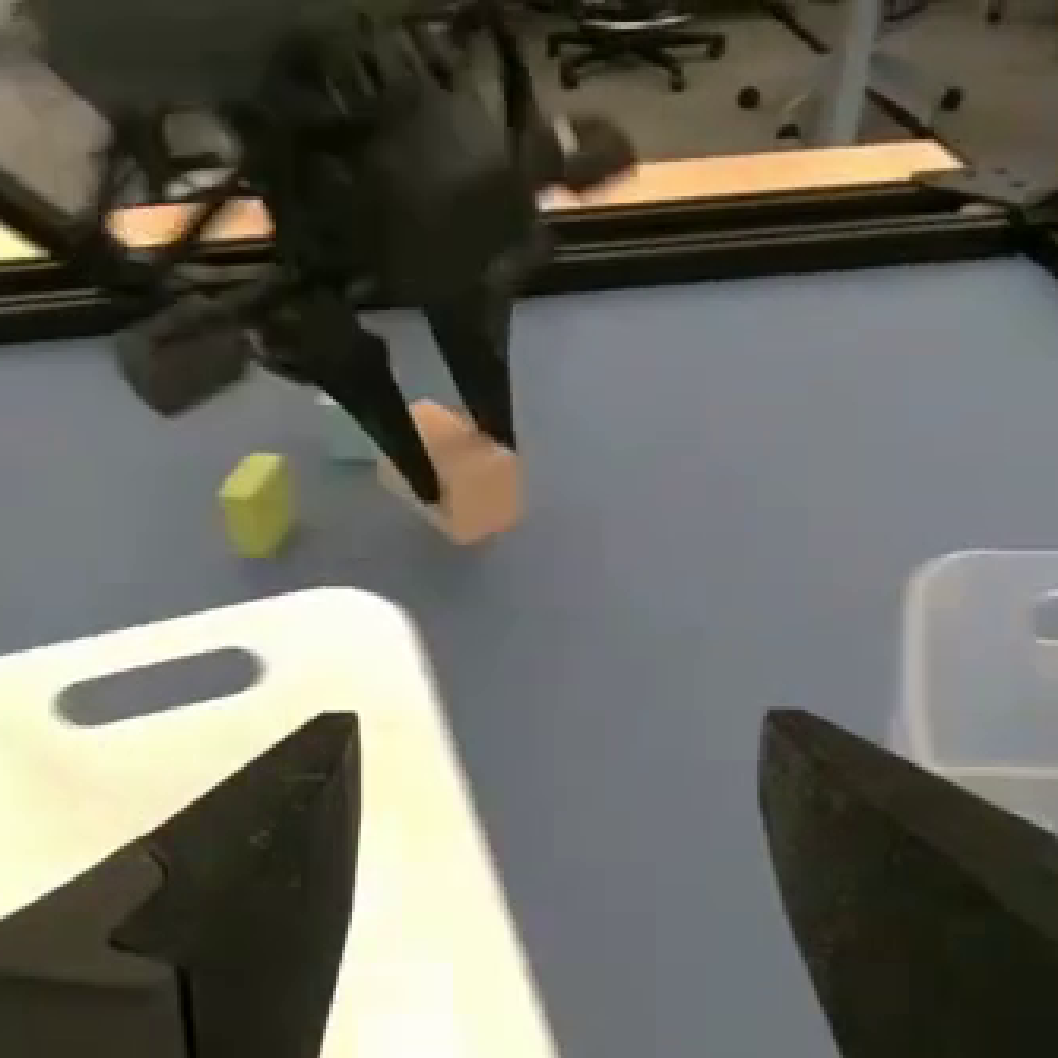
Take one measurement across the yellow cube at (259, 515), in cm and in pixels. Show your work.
Actual span ≈ 4.0 cm
Edge pixels: (249, 456), (266, 556)
Span in pixels = √((266 − 249)² + (556 − 456)²) = 101 px
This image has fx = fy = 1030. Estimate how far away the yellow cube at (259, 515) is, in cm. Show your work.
Depth = focal length × actual span / span in pixels = 1030 × 4.0 / 101 = 40.8 cm
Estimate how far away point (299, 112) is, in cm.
29.0
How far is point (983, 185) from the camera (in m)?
0.59
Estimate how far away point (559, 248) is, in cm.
57.4
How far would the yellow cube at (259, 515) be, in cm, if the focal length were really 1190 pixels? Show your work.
Depth = focal length × actual span / span in pixels = 1190 × 4.0 / 101 = 47.1 cm
